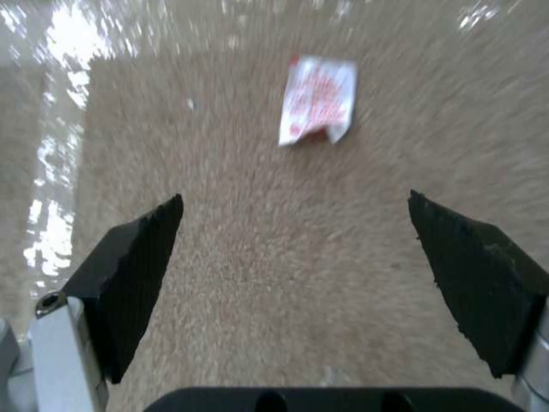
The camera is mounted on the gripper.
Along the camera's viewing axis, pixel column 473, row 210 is 17.5 cm out.
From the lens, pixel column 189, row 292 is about 20.2 cm away.
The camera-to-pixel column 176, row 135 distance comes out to 21.6 cm.
